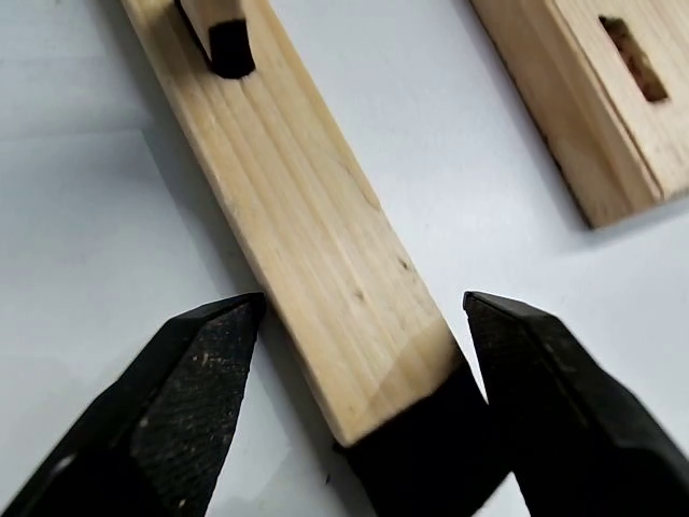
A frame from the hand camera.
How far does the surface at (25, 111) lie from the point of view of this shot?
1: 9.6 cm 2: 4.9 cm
1
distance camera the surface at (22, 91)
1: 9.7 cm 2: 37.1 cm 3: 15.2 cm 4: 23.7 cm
1
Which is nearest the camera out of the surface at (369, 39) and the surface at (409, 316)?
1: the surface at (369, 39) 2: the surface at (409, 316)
2
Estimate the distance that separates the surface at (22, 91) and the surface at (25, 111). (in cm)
0.8 cm.
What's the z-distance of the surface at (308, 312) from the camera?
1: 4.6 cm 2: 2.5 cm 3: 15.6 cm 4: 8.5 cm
4
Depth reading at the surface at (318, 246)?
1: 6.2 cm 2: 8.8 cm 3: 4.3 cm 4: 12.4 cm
2
